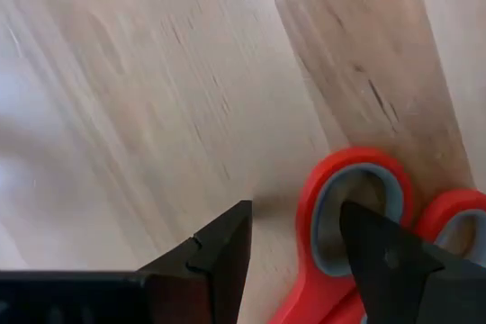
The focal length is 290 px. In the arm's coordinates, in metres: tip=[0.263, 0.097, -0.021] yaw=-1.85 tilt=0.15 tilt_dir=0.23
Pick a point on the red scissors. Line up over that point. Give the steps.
Red scissors: pixel (323, 300)
Spot straight below the gripper: (303, 215)
Gap right in the picture ≈ 0.008 m
Gap up in the picture ≈ -0.031 m
Picture right, in the arm's axes = (cos(yaw), sin(yaw)) = (cos(-1.85), sin(-1.85)) = (-0.276, -0.961)
Picture up, in the arm's axes = (-sin(yaw), cos(yaw)) = (0.961, -0.276)
Move = gap right * picture right + gap up * picture up = 0.008 * (-0.276, -0.961) + (-0.031) * (0.961, -0.276) = (-0.032, 0.001) m
Goal = tip + move = (0.263, 0.097) + (-0.032, 0.001) = (0.231, 0.098) m
Distance to move = sqrt((-0.032)^2 + 0.001^2) = 0.032 m
Already lined up (within 0.02 m)? 0.032 >= 0.02, so no
